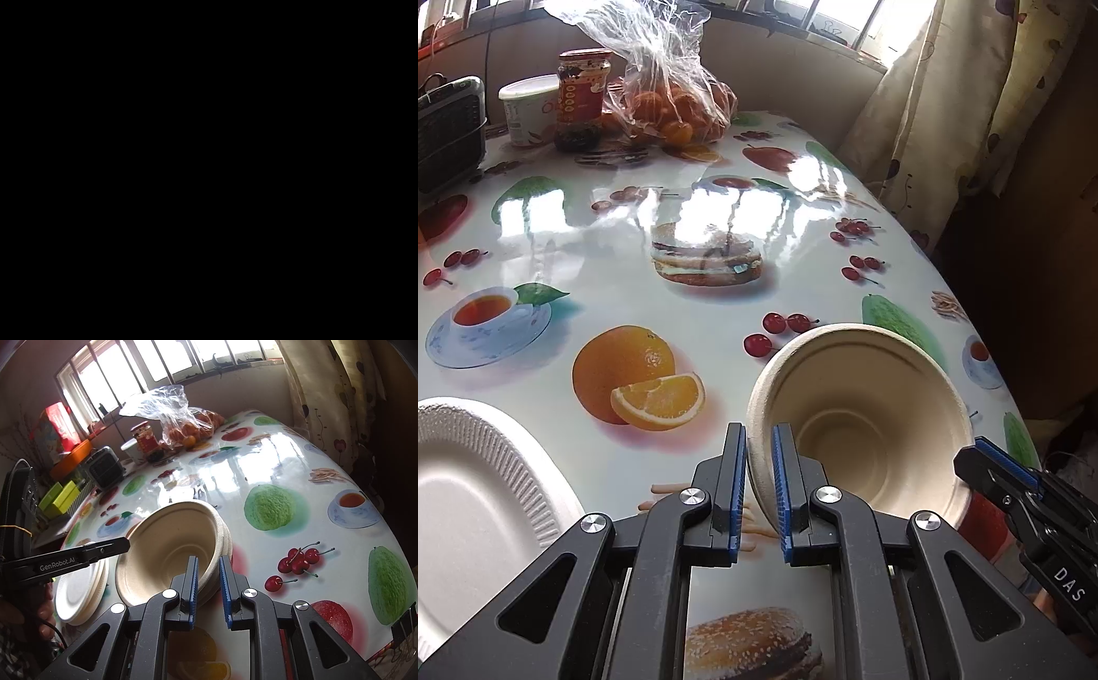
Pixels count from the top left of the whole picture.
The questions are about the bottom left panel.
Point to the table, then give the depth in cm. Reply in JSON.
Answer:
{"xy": [275, 473], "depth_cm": 26.7}

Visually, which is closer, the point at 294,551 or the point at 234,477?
the point at 294,551

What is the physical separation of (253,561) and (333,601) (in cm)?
10.2

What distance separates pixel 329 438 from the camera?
0.383 m

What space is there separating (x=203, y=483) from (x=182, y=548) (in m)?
0.162

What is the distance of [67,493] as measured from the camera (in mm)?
552

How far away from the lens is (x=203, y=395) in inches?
23.44

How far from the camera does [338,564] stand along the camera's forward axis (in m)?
0.131

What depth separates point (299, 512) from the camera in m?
0.197

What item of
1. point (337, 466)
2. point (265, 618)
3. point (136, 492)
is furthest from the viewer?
point (136, 492)

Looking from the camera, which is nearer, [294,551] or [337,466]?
[294,551]

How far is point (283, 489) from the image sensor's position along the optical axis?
0.237 meters

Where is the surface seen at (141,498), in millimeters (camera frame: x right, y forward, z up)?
(-157, 370, 26)

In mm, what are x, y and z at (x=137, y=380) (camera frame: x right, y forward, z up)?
(-315, 543, 592)

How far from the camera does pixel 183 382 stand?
56.7cm

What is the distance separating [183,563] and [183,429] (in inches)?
16.65

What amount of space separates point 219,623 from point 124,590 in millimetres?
99

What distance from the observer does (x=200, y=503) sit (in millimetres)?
176
